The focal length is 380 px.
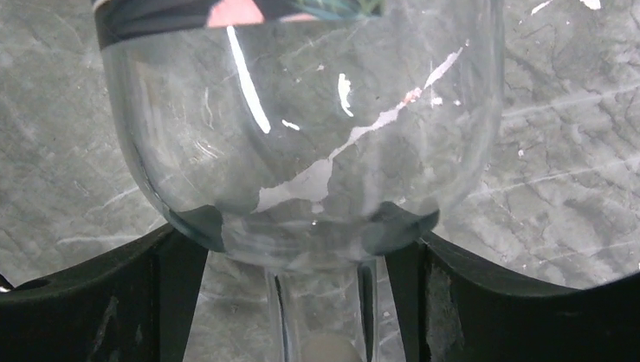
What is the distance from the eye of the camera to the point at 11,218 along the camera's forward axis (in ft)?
0.498

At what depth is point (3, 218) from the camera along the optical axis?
0.498 ft

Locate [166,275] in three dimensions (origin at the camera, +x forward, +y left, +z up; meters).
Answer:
(0.106, 0.044, -0.027)

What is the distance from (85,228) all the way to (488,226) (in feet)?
0.547

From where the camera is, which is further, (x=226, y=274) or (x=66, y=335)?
(x=226, y=274)

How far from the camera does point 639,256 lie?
0.527 feet

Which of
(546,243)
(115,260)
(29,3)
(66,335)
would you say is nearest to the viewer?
(66,335)

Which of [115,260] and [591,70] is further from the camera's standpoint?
[591,70]

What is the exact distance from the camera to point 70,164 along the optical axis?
14.7 cm

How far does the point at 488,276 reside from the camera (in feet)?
0.258

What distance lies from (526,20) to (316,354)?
6.21 inches

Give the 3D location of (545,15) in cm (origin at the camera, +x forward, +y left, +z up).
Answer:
(13.8, -8.3, 6.1)

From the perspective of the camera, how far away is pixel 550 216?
0.156 m

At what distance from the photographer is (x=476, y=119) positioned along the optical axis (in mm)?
144

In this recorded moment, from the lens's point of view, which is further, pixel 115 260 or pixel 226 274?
pixel 226 274

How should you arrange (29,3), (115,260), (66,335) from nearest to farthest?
(66,335) → (115,260) → (29,3)

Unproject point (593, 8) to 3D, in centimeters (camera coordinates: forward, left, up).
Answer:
(13.7, -10.1, 6.4)

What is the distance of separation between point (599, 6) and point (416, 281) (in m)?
0.124

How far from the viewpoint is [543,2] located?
0.448 feet

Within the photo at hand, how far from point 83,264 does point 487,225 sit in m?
0.142

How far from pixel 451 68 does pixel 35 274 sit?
18.9 cm

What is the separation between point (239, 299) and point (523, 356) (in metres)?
0.125

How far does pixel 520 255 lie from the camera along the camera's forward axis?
159mm
